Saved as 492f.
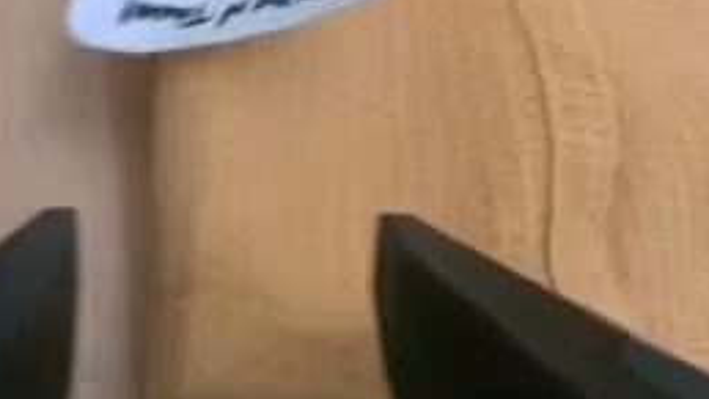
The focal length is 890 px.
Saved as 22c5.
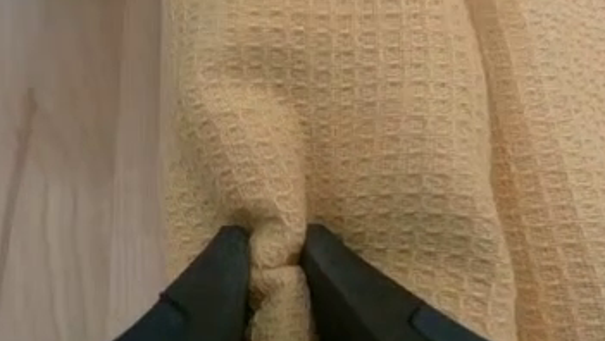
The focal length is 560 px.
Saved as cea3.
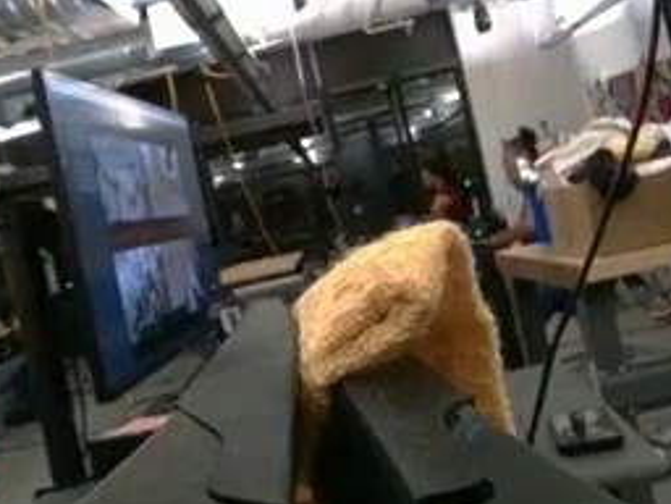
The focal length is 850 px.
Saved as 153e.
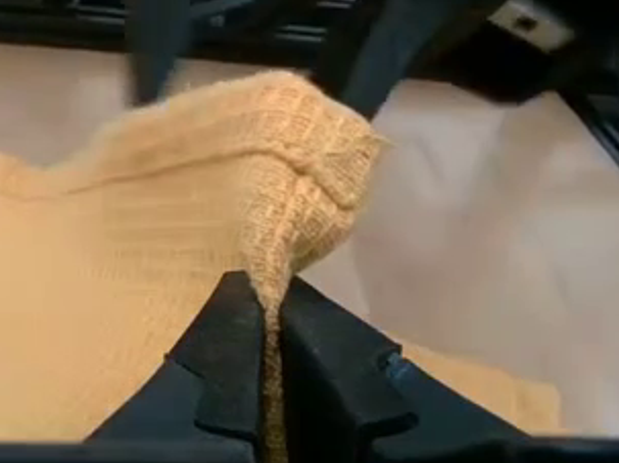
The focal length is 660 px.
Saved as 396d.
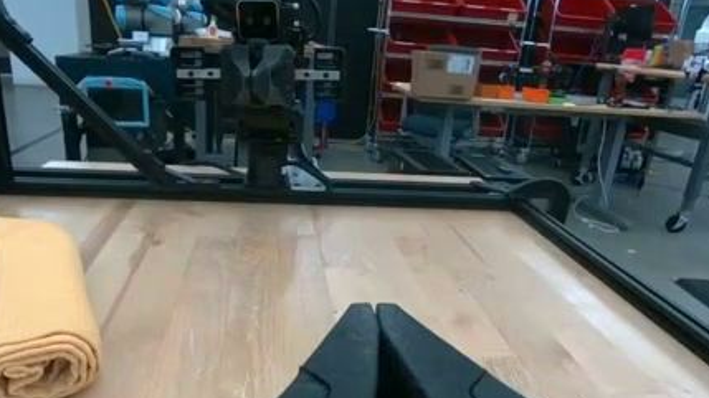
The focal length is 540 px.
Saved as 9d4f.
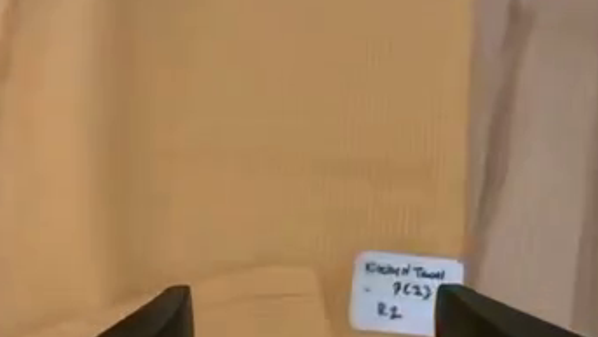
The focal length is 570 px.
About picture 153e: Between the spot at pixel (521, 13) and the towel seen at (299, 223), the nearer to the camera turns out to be the towel seen at (299, 223).
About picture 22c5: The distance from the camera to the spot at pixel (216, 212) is 9.8 cm.
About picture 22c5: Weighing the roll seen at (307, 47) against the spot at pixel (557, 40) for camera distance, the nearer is the roll seen at (307, 47).
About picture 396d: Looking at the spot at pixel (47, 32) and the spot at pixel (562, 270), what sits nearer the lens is the spot at pixel (562, 270).
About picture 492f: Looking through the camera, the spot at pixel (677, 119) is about 16.5 cm away.
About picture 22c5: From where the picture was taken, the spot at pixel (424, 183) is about 9.9 cm away.
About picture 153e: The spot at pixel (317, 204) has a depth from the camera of 11.4 cm.
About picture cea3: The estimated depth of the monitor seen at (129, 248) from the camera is 118.7 cm.
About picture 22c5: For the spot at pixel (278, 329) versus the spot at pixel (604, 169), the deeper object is the spot at pixel (604, 169).
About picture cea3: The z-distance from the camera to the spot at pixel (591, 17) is 599.7 cm.
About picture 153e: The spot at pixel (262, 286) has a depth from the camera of 9.9 cm.
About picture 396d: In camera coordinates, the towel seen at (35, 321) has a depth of 33.1 cm.
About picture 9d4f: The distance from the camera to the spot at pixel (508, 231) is 26.6 cm.
